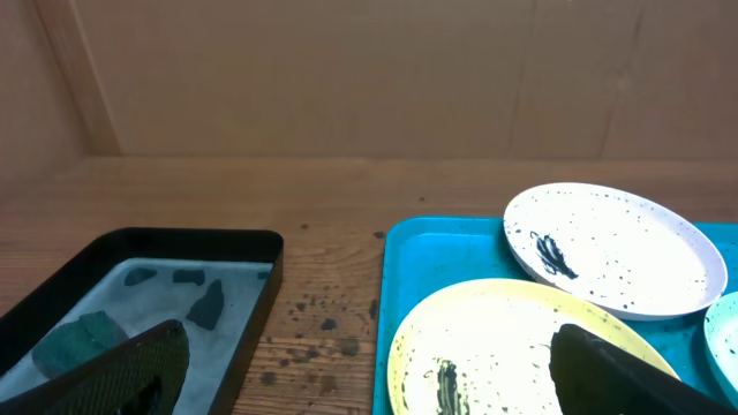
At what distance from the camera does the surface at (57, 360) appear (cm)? 27.4 cm
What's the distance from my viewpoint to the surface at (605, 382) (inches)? 2.9 in
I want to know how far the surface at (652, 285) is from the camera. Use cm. 32.7 cm
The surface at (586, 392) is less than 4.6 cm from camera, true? No
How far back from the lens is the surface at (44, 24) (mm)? 558 mm
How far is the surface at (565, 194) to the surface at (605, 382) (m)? 0.392 m
